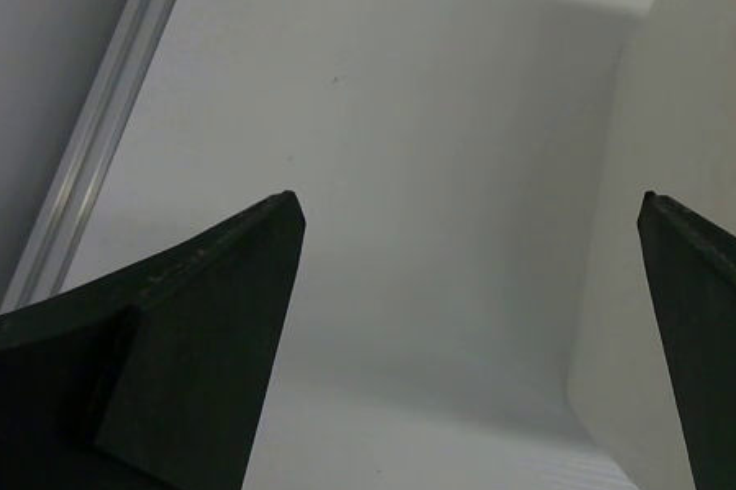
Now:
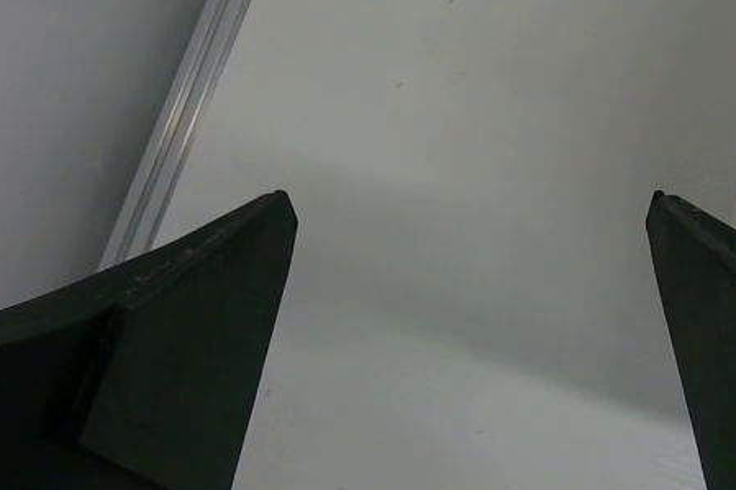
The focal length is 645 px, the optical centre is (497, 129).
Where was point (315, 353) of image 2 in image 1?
hidden
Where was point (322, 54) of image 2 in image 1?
[215, 131]
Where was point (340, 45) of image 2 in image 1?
[233, 122]
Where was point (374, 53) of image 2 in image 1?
[266, 128]
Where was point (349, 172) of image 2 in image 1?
hidden
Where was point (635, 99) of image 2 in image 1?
[501, 158]
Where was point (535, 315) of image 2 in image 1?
[425, 355]
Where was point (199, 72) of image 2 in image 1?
[90, 153]
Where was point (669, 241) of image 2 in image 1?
on the gripper
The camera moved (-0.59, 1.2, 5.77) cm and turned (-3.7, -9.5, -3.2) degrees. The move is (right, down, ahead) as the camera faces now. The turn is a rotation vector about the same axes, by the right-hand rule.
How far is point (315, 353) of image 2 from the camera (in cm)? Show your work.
Match in image 1: hidden, so can't triangulate
Depth ≈ 38.5 cm
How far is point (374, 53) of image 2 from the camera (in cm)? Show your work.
Match in image 1: (266, 128)
Lens distortion: small
Without the rotation = (266, 128) rotated by (3.7, 9.5, 3.2) degrees = (382, 78)
Disparity in y = 78 - 53 = 25 px
Pixels from centre = 78 - 129 = -51 px
Depth = (focal length × move down - pixels from centre × move ahead) / disparity = (645 × 1.2 - (-51) × 5.77) / 25 = (774 - (-294.27)) / 25 = 1068.27 / 25 = 42.7 cm
